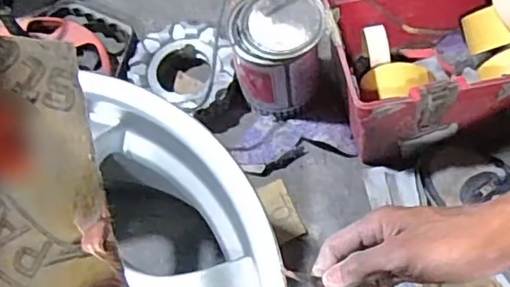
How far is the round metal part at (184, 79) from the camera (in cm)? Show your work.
Endpoints: (127, 72), (234, 72)
Real size ~ 14.2 cm
Size in pixels = 234 - 127 = 107 px
Focal length ~ 570 px
Depth = focal length * real size / size in pixels = 570 * 14.2 / 107 = 75.6 cm
